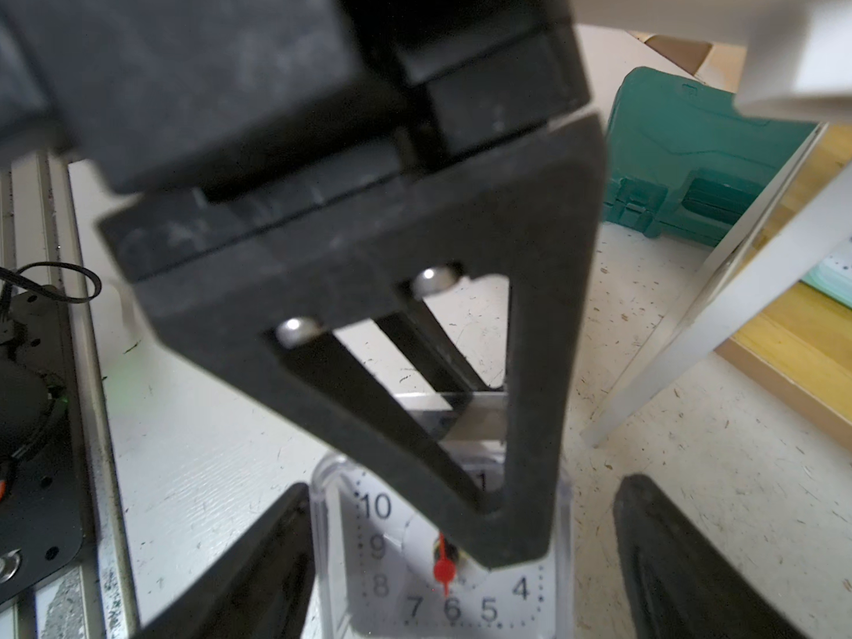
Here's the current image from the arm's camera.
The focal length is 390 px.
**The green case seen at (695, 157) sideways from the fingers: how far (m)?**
Right: 0.210 m.

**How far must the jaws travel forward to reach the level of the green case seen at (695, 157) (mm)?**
307 mm.

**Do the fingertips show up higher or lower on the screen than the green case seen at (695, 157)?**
Lower.

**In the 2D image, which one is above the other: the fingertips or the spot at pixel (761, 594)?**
The fingertips.

